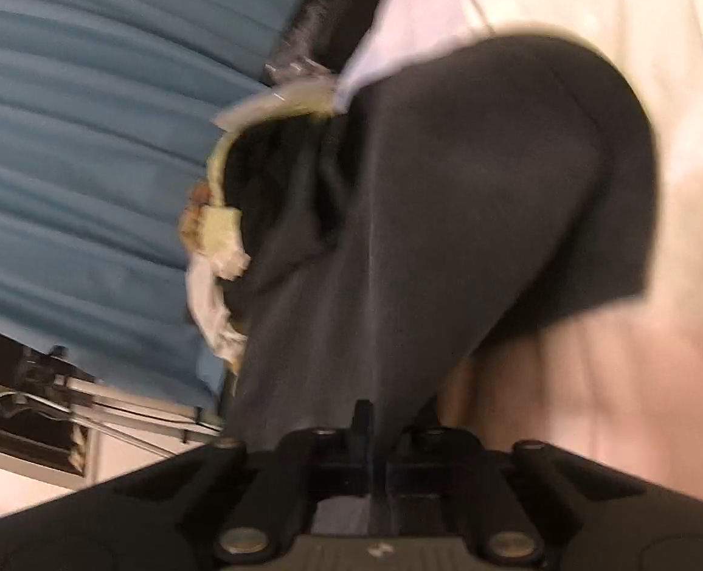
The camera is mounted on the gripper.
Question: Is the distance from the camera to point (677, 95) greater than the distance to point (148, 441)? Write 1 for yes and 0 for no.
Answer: 0

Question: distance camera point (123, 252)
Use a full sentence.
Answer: The camera is separated from point (123, 252) by 1.33 meters.

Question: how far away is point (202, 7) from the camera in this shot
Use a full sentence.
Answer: Point (202, 7) sits 1.20 meters from the camera.

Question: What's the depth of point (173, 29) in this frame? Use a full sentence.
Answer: Relative to the camera, point (173, 29) sits at a depth of 1.19 meters.

